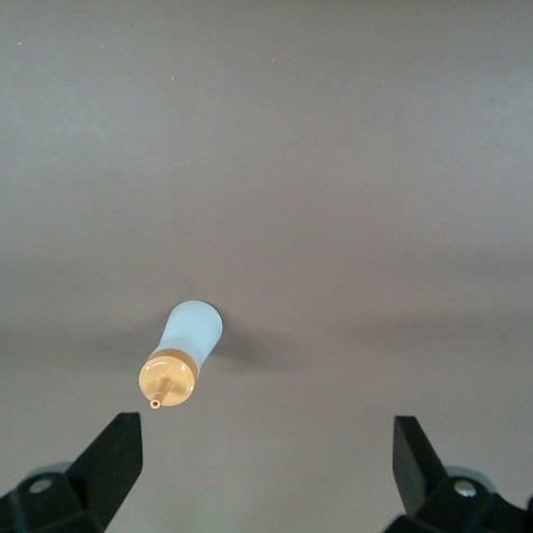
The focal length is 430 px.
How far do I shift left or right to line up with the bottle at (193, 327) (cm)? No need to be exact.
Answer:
It's 11 cm left.
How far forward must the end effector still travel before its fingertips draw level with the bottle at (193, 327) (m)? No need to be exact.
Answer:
That'd be 0.32 m.
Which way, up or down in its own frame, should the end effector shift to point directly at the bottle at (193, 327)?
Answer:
The gripper should go down.
